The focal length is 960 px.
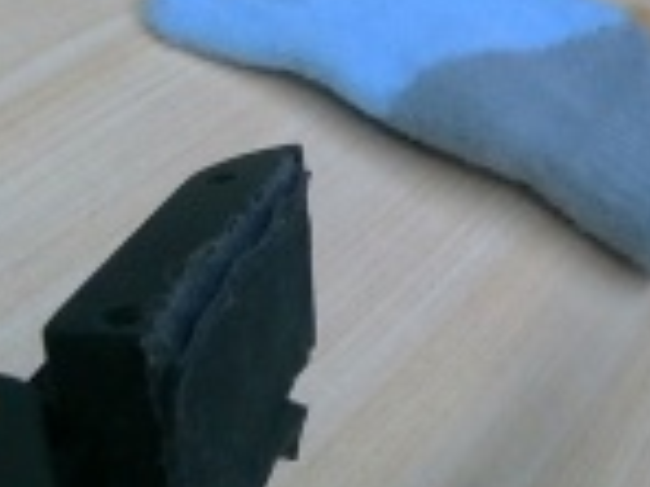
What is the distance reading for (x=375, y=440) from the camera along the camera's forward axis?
0.529ft

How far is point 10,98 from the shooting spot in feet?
0.630

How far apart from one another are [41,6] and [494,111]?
0.095 m

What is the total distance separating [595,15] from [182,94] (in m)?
0.095

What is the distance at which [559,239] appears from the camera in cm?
19.1

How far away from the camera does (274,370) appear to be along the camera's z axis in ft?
0.309

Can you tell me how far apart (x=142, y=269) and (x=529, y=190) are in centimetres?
13.1

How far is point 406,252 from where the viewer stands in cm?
18.4

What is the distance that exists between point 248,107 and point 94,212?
3.8 centimetres

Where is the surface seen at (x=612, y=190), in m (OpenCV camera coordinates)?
(0.056, -0.010, 0.179)

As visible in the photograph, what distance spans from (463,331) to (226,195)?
93 millimetres

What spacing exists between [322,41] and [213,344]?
0.130m

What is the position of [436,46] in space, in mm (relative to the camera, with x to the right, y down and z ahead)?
(24, -42, 202)

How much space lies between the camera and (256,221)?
0.089 metres

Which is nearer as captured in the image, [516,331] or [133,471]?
[133,471]

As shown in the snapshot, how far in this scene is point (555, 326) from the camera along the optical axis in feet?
0.586

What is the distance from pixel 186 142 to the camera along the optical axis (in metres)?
0.192

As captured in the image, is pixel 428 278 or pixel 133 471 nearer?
pixel 133 471

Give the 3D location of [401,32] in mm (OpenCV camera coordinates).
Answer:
(16, -45, 203)

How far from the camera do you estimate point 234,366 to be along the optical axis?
8.5 centimetres

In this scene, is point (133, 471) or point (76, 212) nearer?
point (133, 471)
